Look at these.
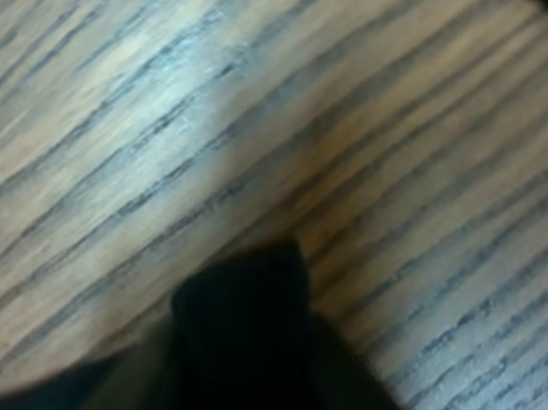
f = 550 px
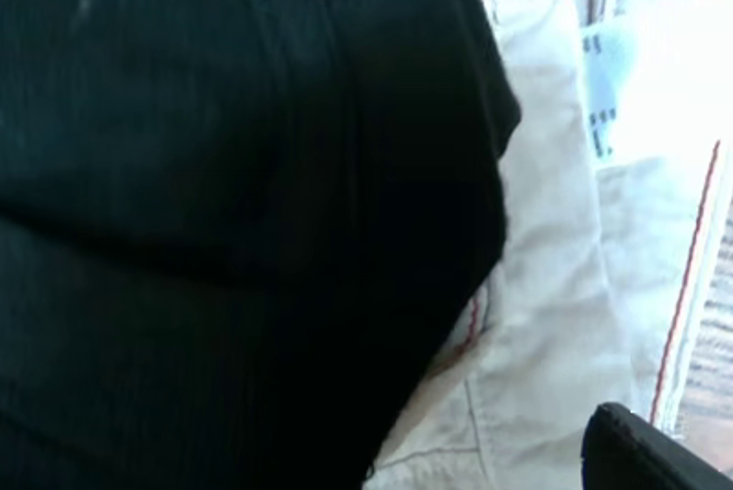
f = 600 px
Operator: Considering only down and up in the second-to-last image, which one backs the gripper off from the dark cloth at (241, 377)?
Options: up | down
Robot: up
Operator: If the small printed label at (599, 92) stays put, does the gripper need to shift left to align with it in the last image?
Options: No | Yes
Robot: No
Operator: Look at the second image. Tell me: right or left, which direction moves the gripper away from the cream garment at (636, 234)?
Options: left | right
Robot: left
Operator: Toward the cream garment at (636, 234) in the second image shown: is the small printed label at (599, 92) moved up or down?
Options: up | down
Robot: down
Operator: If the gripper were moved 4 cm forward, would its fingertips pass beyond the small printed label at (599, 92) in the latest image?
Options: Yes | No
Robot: No
